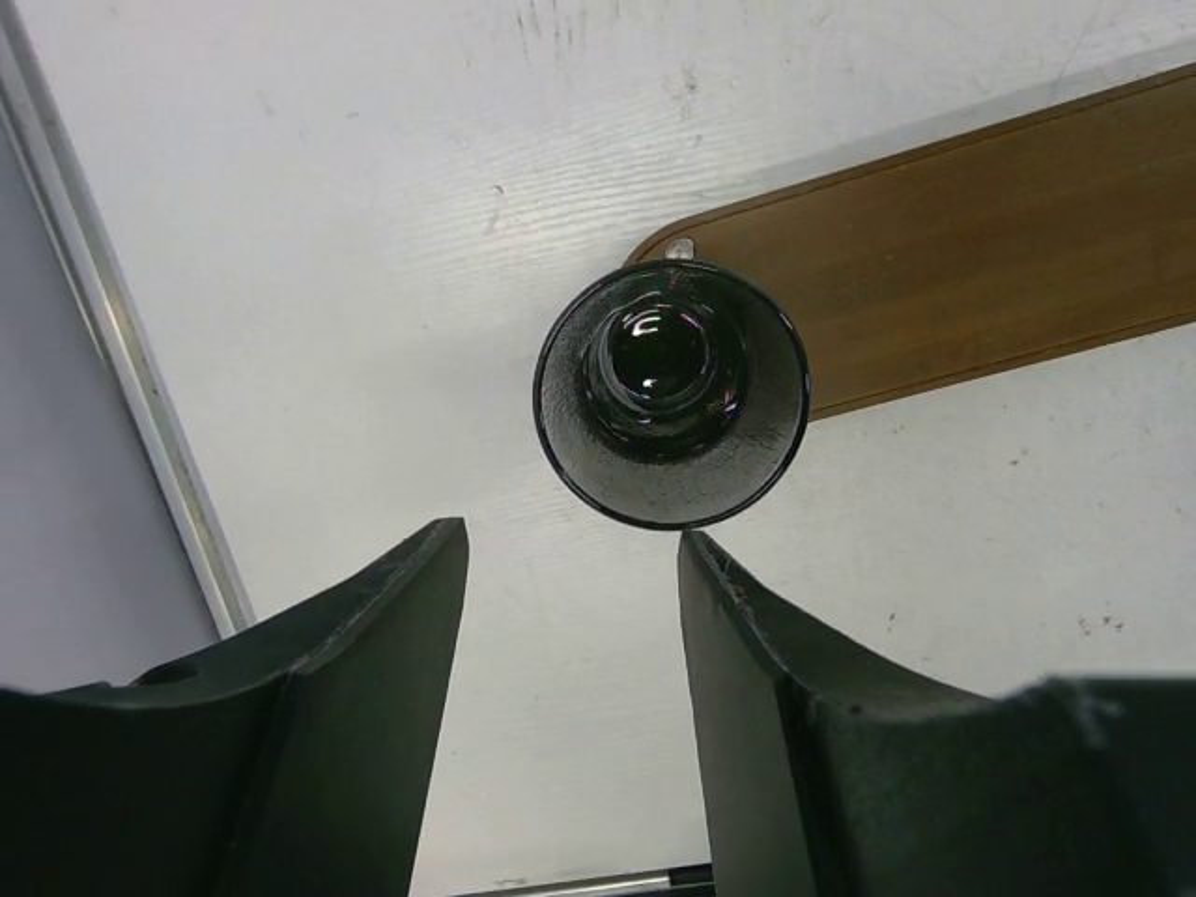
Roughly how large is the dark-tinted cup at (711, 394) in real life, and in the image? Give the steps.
Physical span ≈ 8.1 cm
Opposite edges: (535, 394), (810, 394)
Span in the image = 810 − 535 = 275 px
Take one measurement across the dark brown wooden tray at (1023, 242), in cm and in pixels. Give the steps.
Physical span ≈ 9.9 cm
Opposite edges: (909, 151), (977, 376)
Span in the image = √((977 − 909)² + (376 − 151)²) = 235 px
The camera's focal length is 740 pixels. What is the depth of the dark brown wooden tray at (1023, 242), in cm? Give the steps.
Depth = focal length × physical span / span in the image = 740 × 9.9 / 235 = 31.2 cm
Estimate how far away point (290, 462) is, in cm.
38.1
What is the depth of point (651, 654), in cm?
39.7
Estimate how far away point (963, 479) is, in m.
0.36
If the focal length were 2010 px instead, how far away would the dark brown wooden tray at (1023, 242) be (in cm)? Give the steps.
Depth = focal length × physical span / span in the image = 2010 × 9.9 / 235 = 84.7 cm
